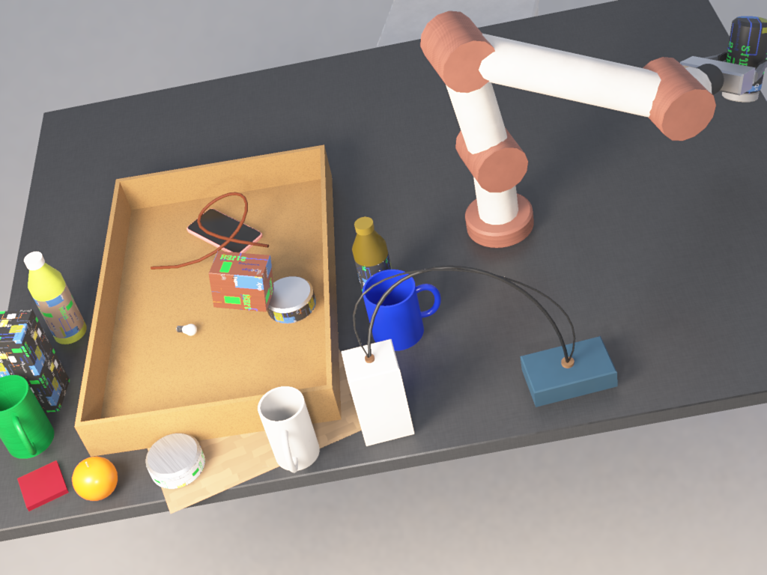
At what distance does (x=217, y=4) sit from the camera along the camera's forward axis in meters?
4.665

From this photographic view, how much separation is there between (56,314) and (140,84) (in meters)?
2.489

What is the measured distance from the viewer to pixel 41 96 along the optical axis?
4.402 meters

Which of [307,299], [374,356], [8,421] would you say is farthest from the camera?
[307,299]

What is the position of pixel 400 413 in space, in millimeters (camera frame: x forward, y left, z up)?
(1757, -25, -186)

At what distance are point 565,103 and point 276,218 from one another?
606 millimetres

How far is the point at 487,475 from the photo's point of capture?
2.874 m

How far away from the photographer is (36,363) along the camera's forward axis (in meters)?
1.877

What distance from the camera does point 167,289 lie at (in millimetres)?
2113

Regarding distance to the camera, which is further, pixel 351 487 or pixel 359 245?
pixel 351 487

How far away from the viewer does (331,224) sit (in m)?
2.131

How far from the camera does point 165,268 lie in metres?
2.142

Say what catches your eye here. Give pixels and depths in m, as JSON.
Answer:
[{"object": "mug", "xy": [22, 419], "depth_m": 1.835}, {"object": "tile", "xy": [43, 485], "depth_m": 1.831}]

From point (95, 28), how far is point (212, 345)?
3.034m

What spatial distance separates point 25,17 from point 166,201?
9.575ft

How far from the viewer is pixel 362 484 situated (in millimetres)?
2917

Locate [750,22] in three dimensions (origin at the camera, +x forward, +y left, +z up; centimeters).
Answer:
(198.7, -61.1, 44.2)

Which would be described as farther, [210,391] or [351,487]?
[351,487]
